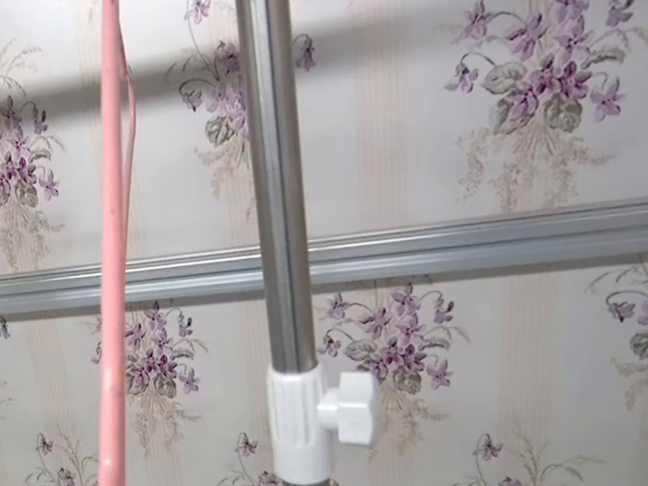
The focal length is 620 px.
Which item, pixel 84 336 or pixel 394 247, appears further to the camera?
pixel 84 336

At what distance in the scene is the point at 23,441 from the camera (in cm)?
63.9

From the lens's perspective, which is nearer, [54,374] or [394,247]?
[394,247]

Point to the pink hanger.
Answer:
(110, 271)

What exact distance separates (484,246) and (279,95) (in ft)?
1.13

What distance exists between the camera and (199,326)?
0.61 m

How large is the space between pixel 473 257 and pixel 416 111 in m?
0.12

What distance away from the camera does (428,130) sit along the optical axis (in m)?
0.57

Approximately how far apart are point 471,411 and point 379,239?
178mm

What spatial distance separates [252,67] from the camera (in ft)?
0.82

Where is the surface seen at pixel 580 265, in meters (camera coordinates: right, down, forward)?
(0.187, 0.023, 0.592)

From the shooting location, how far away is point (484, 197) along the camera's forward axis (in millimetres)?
581

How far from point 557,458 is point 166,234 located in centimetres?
39.6

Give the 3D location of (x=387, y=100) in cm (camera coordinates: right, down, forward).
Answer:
(4.1, -10.2, 56.3)

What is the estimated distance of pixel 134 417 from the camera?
63.4cm

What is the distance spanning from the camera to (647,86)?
1.830ft

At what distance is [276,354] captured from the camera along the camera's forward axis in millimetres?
278
